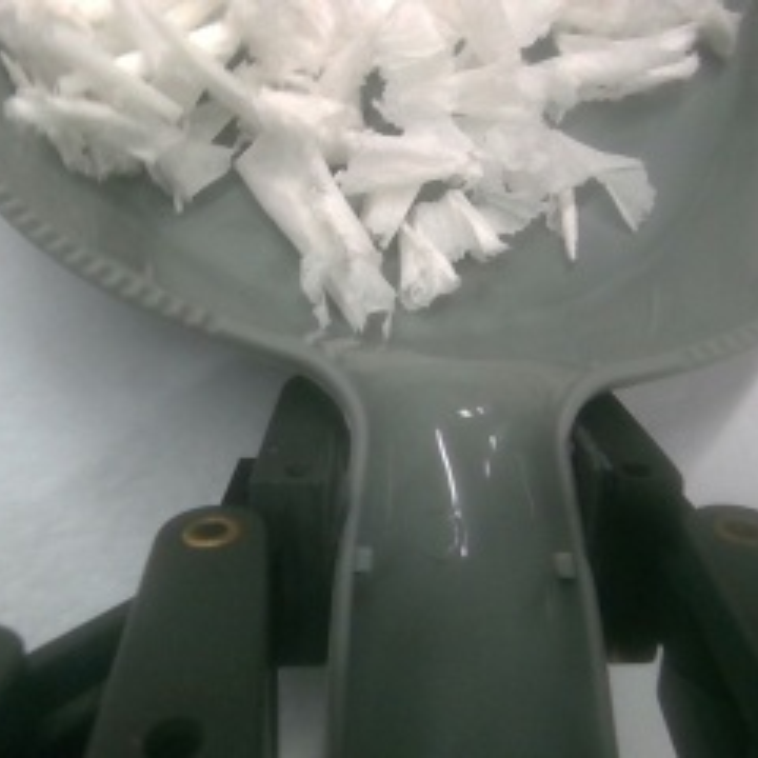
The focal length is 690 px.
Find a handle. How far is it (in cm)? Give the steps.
Position in the image: (469, 649)
Endpoints: (342, 559), (582, 559)
Span in the image = 582 - 342 = 240 px
Real span ~ 2.6 cm
Distance = focal length * real span / span in the image = 690 * 2.6 / 240 = 7.5 cm
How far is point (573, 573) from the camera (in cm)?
7.5
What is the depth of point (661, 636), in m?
0.07
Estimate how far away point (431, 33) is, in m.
0.13
